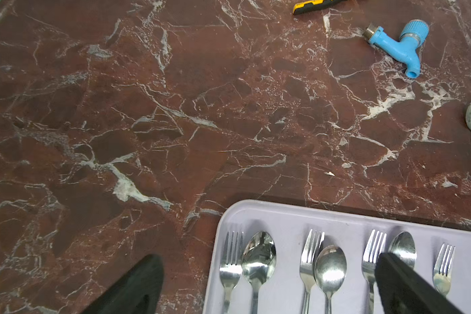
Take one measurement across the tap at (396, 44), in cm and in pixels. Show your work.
Actual size ≈ 8.3 cm
Edges: (366, 38), (417, 49)
Size in the image = √((417 − 366)² + (49 − 38)²) = 52 px
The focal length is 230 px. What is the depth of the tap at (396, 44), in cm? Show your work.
Distance = focal length × actual size / size in the image = 230 × 8.3 / 52 = 36.7 cm
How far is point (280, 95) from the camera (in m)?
0.328
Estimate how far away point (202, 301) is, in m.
0.234
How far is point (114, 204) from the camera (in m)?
0.250
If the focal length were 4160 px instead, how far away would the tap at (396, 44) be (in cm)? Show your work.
Distance = focal length × actual size / size in the image = 4160 × 8.3 / 52 = 664.0 cm
